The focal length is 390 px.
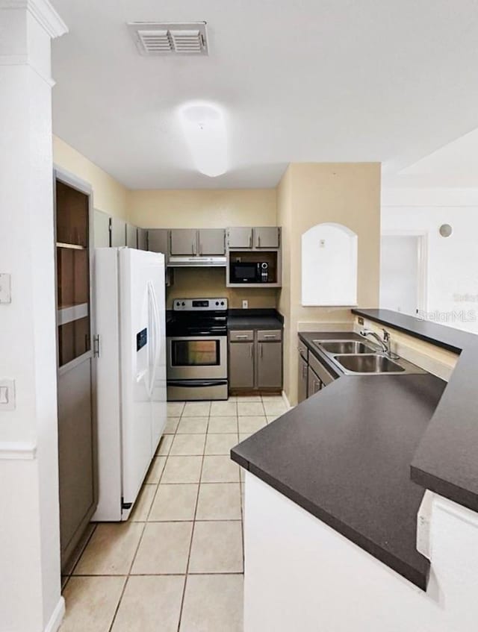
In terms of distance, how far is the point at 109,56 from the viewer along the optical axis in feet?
6.51

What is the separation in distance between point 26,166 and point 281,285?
3.52 metres

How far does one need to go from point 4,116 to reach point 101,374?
137cm

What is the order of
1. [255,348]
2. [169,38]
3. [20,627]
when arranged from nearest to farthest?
[20,627], [169,38], [255,348]

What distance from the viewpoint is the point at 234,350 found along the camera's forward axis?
14.9 ft

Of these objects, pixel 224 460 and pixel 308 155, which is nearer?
pixel 224 460

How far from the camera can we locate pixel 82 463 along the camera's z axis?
2.05 metres

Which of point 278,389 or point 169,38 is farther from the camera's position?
point 278,389

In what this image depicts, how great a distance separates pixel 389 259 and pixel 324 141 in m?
2.98

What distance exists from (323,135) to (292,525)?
2.95 m

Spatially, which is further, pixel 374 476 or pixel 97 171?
pixel 97 171

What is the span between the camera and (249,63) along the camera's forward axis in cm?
204

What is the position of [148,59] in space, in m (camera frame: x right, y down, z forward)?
(-0.47, -1.34, 2.01)

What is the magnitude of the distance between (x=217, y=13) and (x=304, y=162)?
2.33 meters

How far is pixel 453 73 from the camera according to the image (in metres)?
2.17

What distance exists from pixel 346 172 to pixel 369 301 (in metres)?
1.32

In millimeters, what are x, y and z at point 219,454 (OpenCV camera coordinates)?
(-163, 1142, 3178)

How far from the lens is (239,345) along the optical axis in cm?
453

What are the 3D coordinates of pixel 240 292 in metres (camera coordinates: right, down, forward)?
(0.03, -0.32, 5.23)

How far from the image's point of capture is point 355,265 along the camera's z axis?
3.95m

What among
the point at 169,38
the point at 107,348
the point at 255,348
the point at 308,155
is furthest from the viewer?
the point at 255,348

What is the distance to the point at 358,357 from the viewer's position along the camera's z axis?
116 inches

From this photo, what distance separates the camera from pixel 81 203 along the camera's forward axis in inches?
81.5
